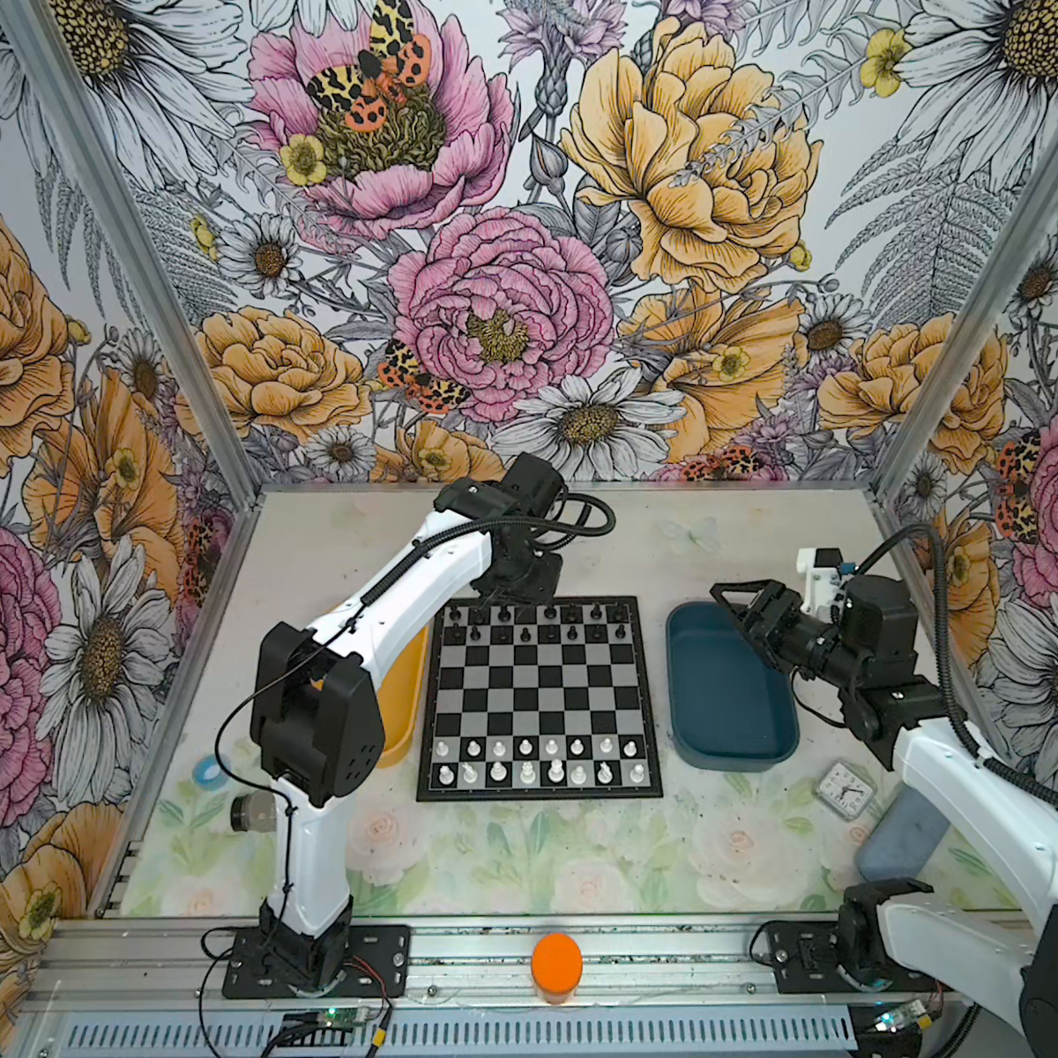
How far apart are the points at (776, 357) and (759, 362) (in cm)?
2.7
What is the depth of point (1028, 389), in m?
0.919
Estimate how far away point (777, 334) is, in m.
1.036
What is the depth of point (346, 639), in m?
0.520
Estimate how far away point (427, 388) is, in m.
1.116
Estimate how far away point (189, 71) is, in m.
0.777
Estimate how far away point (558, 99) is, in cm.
80.5
